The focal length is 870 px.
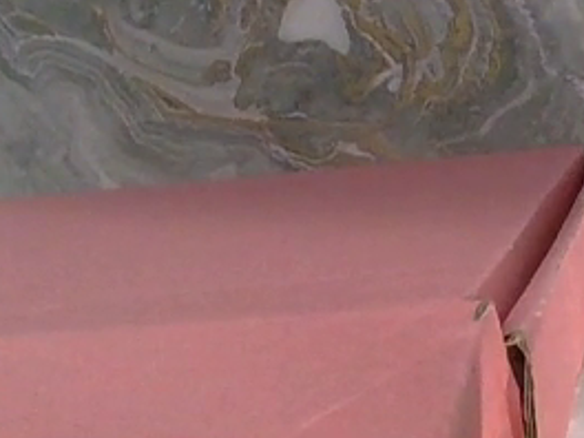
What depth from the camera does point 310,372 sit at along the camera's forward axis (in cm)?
10.9

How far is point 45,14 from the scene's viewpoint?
278 mm

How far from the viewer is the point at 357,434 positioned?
97mm

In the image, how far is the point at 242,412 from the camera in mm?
108

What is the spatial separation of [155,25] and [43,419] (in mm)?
165

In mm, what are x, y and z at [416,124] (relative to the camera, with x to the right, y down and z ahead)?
(34, -25, 232)

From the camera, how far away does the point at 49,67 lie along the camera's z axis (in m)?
0.280

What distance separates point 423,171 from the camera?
0.213 m

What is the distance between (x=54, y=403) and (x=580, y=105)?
14.8 cm

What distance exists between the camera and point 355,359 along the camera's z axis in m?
0.108

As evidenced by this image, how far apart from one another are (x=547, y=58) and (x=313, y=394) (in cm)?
14.0

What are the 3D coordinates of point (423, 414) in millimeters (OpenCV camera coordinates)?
(14, 21, 95)

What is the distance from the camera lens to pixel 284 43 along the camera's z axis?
0.245 meters

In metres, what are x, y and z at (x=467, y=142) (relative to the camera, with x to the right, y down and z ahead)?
(0.047, -0.020, 0.227)

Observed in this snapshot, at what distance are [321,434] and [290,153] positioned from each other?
157 mm

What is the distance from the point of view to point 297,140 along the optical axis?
248 mm

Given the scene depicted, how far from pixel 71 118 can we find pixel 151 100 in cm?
2.9
